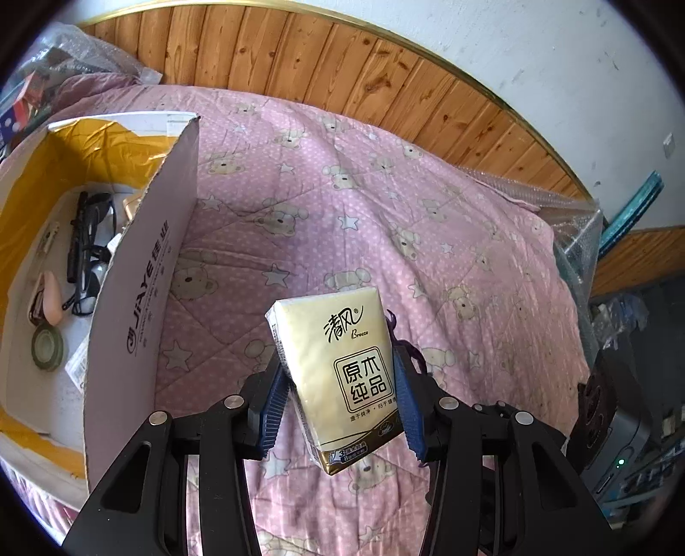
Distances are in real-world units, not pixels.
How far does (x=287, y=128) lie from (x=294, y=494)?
0.52 meters

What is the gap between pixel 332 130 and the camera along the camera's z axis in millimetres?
460

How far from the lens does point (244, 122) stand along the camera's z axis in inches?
15.07

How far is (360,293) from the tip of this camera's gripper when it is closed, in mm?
36

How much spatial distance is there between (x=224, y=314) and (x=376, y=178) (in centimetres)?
33.4

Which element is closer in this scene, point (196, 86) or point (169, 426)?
point (169, 426)

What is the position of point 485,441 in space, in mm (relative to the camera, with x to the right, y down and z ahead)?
(46, 49, 62)

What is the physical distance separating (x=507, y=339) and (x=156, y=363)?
462mm

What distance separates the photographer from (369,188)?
39.5 centimetres

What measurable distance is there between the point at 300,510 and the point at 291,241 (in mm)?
280

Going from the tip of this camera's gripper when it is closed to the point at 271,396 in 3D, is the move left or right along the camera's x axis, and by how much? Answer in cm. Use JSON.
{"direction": "left", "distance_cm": 2.2}

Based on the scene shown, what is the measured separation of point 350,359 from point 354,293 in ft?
0.09

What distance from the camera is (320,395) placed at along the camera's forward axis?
0.09 m

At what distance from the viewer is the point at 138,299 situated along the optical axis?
5.42 inches

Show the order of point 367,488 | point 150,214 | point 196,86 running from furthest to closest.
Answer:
point 196,86, point 367,488, point 150,214

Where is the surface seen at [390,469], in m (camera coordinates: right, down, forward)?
(0.050, 0.183, 0.211)

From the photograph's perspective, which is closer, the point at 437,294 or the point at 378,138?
the point at 437,294

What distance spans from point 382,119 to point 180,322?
55.8cm

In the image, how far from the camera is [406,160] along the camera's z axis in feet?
1.65

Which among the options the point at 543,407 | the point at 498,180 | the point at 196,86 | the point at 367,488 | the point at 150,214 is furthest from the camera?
the point at 498,180

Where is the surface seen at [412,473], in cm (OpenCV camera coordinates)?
(7.6, 19.6, 21.5)

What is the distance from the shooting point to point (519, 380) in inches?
12.92

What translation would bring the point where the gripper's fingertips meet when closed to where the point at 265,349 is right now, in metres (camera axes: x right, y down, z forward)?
(-0.067, 0.025, 0.101)

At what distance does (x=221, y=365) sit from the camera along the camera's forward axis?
0.687 ft

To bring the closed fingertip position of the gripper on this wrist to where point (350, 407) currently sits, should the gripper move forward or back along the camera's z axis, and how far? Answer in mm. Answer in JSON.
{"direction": "back", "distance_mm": 36}

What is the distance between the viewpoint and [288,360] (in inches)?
3.71

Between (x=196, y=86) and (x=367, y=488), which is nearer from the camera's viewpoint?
(x=367, y=488)
